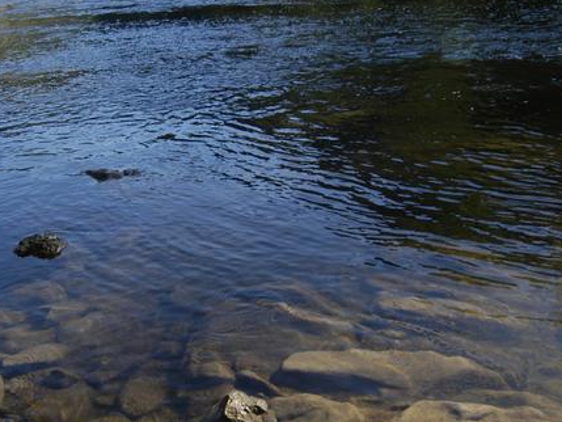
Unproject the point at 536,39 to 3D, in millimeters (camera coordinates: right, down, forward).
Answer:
(6294, -4210, 17193)

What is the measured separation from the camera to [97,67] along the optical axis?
21.1 m

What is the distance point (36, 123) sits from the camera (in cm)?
1411

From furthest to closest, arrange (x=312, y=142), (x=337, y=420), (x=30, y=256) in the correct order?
(x=312, y=142), (x=30, y=256), (x=337, y=420)

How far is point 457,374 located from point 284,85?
37.1 feet

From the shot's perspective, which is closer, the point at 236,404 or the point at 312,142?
the point at 236,404

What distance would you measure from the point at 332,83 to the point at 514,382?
11.0 m

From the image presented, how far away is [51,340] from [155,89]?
11.8 meters

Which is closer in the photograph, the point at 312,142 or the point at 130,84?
the point at 312,142

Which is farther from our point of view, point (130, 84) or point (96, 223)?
point (130, 84)

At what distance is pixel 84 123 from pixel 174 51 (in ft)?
31.3

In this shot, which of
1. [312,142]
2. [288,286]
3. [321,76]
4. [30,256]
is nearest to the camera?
[288,286]

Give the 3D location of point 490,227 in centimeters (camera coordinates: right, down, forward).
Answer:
(206, 16, 685)

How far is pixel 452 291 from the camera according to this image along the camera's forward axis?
221 inches

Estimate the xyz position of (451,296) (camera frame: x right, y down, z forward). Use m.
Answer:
(1.35, 0.68, 5.54)

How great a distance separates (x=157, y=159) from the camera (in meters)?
10.7

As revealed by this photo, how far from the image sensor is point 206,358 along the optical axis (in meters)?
5.08

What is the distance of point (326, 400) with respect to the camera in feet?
14.5

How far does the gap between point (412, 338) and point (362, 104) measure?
26.6ft

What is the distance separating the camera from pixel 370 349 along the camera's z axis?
4.96 m

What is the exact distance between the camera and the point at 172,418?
4.48 metres

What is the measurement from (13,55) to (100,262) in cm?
2112

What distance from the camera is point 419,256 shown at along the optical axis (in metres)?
6.39
